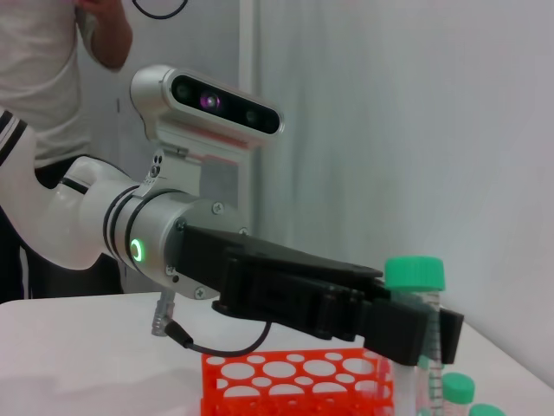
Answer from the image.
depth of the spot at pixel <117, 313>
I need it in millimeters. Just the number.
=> 631
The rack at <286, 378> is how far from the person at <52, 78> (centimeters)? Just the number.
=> 81
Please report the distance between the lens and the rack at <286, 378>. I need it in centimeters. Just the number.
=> 43
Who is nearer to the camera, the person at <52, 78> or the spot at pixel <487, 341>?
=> spot at pixel <487, 341>
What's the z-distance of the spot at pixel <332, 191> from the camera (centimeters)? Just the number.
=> 109
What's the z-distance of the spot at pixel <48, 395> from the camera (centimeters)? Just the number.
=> 47
